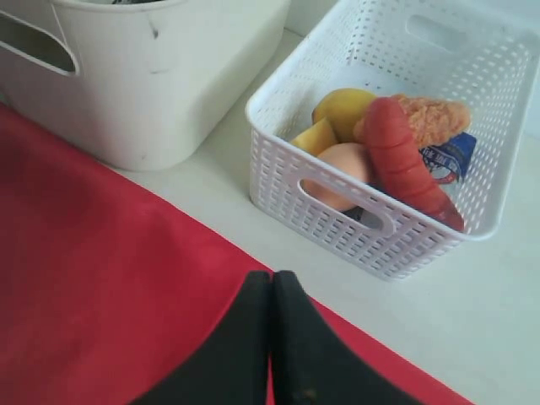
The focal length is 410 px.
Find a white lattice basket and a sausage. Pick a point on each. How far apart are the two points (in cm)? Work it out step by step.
White lattice basket: at (434, 48), depth ~ 36.2 cm
Sausage: at (403, 176), depth ~ 23.9 cm
Gap in the image plane ~ 13.1 cm
Depth gap = 36.2 - 23.9 = 12.3 cm
Total distance = sqrt(gap in the image plane**2 + depth gap**2) = sqrt(13.1**2 + 12.3**2) = 18.0 cm
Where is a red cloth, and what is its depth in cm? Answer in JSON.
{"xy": [116, 283], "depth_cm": 25.2}
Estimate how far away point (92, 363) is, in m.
0.227
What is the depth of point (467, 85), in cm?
36.6
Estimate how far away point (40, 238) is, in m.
0.260
